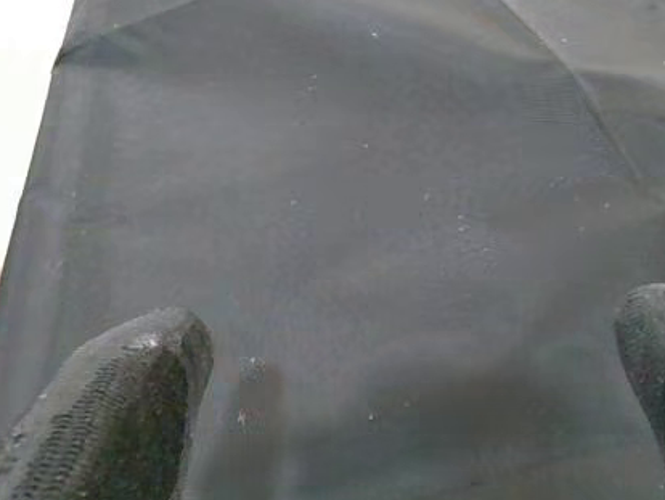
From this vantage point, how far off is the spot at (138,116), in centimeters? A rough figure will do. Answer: Maybe 28 cm.
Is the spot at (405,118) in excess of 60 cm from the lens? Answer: Nope.
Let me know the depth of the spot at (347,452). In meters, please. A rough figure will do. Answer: Estimated at 0.16 m.
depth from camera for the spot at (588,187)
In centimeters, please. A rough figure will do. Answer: It's about 21 cm away.
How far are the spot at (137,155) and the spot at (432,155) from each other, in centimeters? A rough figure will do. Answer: About 11 cm.
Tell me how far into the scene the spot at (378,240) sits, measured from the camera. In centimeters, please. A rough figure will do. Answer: Close to 21 cm.
